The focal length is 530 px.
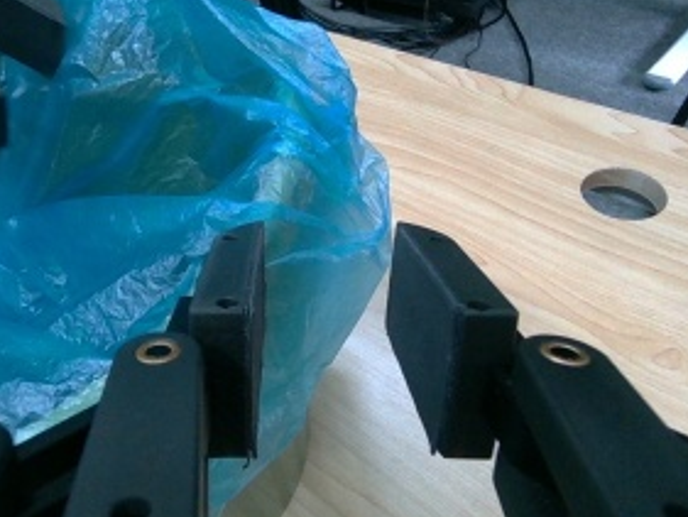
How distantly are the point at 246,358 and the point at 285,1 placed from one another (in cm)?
164.3

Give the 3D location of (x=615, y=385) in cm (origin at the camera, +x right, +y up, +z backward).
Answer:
(3.1, -1.5, -6.7)

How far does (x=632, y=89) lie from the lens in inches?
55.78

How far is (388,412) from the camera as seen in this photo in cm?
29.2

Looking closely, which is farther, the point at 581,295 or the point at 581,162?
the point at 581,162

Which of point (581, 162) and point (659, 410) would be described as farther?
point (581, 162)

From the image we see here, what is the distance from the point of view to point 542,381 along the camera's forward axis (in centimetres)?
6.6

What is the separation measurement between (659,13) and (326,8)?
96.9 cm

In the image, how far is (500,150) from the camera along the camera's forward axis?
417 mm

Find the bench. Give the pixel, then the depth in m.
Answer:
[552,283], 0.336 m

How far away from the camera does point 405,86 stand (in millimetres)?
483

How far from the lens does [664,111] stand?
1350 millimetres

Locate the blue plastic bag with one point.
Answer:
[126, 197]

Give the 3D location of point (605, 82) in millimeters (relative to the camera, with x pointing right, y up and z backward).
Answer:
(668, 456, -1449)

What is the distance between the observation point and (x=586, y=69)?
1495mm

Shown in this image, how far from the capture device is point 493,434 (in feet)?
0.264

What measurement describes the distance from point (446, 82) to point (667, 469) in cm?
46.6

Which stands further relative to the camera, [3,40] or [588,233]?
[588,233]

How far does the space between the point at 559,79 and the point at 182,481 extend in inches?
63.72
